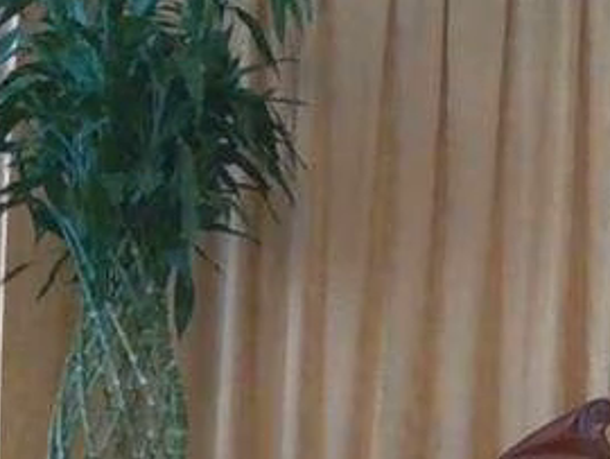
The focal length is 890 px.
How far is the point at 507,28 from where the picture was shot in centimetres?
245.1

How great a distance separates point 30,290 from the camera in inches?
108.28

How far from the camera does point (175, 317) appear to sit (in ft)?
6.941

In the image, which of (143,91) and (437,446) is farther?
(437,446)

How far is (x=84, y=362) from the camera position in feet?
6.238

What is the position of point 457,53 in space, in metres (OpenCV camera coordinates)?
(0.424, -0.482, 2.485)

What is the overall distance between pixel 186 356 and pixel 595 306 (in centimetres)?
115.8

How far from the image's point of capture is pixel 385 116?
2525 mm

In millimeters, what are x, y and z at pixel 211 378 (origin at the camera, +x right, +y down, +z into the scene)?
(-268, 433, 2568)

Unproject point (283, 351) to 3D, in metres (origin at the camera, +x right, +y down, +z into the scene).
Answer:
(-0.058, 0.349, 2.525)

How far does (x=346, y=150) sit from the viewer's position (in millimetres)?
2547

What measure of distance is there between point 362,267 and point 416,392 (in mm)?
380

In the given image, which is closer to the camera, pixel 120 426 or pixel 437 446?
pixel 120 426

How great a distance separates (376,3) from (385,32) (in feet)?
0.295

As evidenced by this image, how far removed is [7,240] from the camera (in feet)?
9.221

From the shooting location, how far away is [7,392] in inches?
108.66

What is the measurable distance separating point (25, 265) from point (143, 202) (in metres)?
0.931

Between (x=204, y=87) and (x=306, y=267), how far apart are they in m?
0.881

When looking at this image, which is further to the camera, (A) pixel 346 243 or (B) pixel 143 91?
(A) pixel 346 243

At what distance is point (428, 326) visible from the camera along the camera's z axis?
2431 millimetres

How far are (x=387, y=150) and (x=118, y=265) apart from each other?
90.3 centimetres
